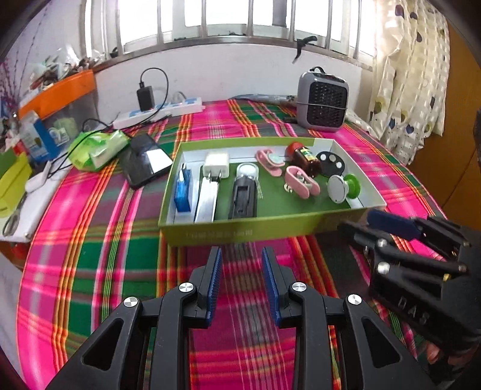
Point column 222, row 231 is 0.023 m above the table.
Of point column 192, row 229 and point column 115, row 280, point column 192, row 229 is higher.
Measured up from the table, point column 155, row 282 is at 0.000 m.
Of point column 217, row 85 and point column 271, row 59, point column 217, row 85 is lower.
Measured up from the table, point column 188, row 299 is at 0.073 m.
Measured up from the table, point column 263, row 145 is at 0.023 m.
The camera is 0.154 m above the table.
